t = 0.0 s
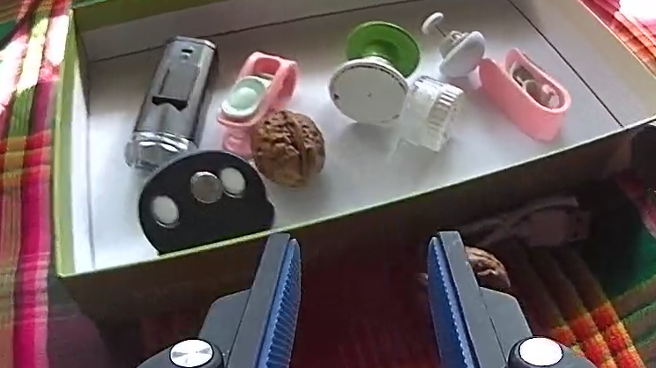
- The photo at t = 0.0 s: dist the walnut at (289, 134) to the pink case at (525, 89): 4.3 inches
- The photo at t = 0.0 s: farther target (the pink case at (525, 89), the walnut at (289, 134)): The pink case
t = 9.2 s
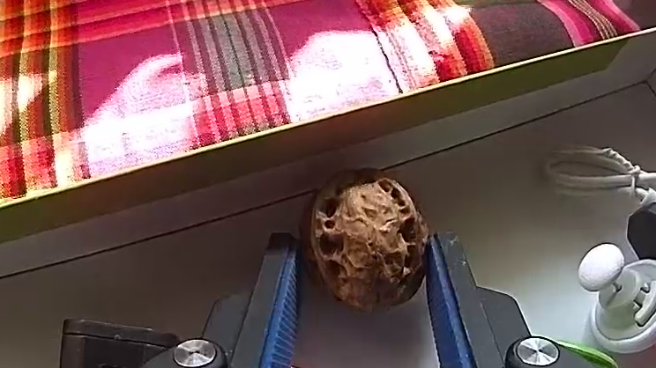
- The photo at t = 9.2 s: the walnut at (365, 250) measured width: 1.0 inches
